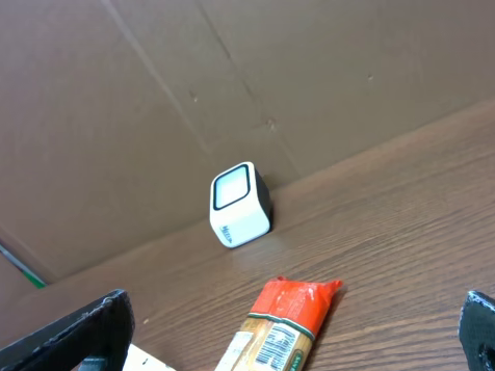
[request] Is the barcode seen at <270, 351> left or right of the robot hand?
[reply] Left
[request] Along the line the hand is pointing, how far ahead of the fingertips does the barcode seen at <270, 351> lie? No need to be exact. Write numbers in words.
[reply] One hundred thirty-two millimetres
